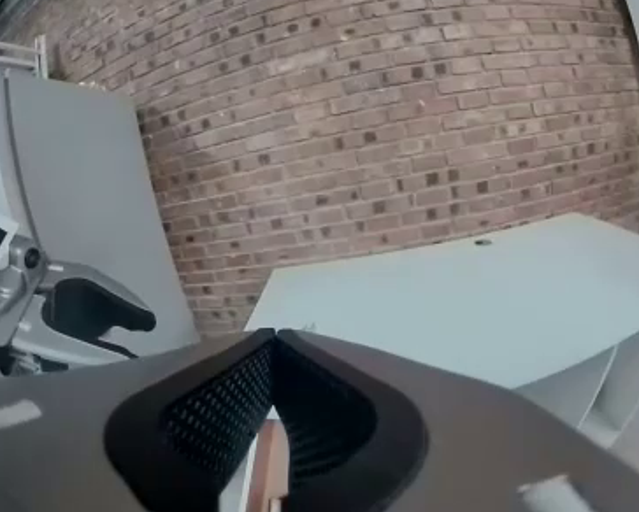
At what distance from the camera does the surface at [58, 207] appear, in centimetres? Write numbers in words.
Forty-five centimetres

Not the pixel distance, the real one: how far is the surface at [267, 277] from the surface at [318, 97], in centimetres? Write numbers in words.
Sixty-seven centimetres

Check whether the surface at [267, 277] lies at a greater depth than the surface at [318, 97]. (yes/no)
Yes

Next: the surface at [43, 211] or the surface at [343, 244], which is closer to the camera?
The surface at [43, 211]

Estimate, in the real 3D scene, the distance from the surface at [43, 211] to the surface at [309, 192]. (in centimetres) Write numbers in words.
Seventy-six centimetres

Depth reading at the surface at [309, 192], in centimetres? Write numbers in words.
Eighty-seven centimetres

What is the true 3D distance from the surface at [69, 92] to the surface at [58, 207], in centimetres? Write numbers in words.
Thirty-three centimetres

